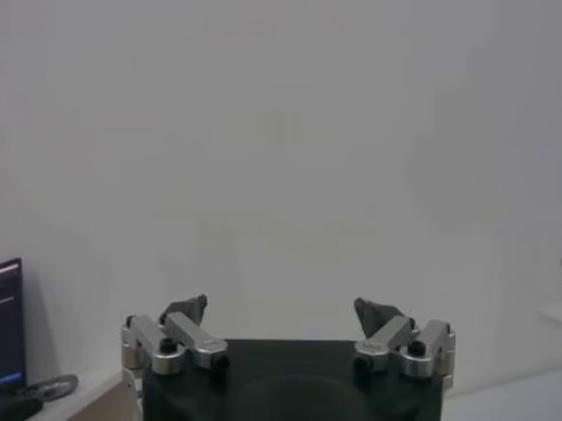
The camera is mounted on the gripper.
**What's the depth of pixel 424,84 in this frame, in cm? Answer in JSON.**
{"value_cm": 68.1}

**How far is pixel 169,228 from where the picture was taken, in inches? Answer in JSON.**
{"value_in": 29.1}

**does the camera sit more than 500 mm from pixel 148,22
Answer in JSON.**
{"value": true}

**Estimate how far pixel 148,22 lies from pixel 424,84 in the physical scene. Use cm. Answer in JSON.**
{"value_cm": 55.4}

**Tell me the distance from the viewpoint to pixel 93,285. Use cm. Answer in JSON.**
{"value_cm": 76.1}

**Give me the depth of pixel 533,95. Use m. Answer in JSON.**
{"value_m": 0.659}

